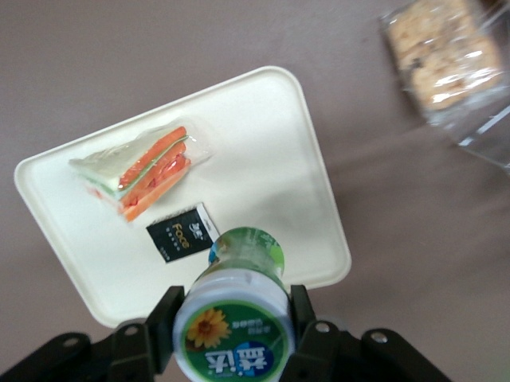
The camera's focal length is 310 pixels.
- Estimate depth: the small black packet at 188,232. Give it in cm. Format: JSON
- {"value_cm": 36.3}
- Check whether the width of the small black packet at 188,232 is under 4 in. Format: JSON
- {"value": true}
